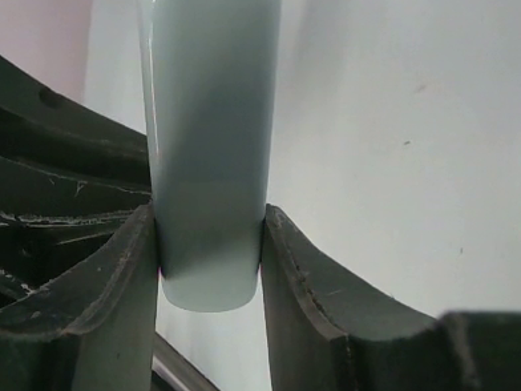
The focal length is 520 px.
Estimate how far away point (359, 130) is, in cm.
27.5
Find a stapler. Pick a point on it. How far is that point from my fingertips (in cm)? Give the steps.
Where the fingertips would meet: pixel (208, 209), depth ≈ 14.9 cm
Stapler: pixel (208, 103), depth ≈ 11.1 cm
Forward = object depth − fingertip depth = 11.1 − 14.9 = -3.8 cm
Right of the fingertips ≈ 0.0 cm
Down from the fingertips ≈ -2.7 cm
Distance = √(forward² + right² + down²) = √((-3.8)² + 0.0² + (-2.7)²) = 4.7 cm
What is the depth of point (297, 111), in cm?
30.6
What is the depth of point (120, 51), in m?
0.448
